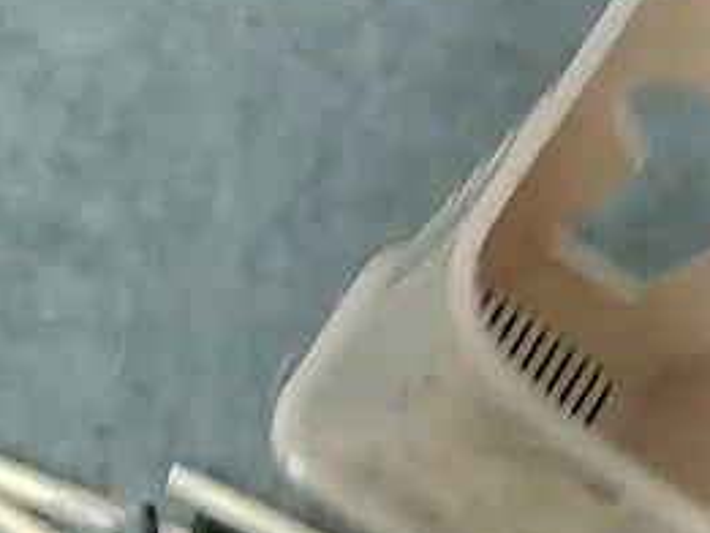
Q: What distance is the point at column 58, row 159 from the camera at in inches? Just the number.
A: 12
Q: How far is the point at column 281, row 123 from me, looking through this camera in inches? Just the number.
A: 12
Q: what is distance of the point at column 110, row 414 to the camera
Report lengths in inches. Just the number.
A: 11
Q: Please tell me the depth of the point at column 123, row 507 as seen from the camera. Report lengths in inches. Just the number.
A: 11
Q: Estimate the distance that separates the point at column 17, row 286 and the point at column 123, row 507. Report lengths in inches. Just the number.
A: 2
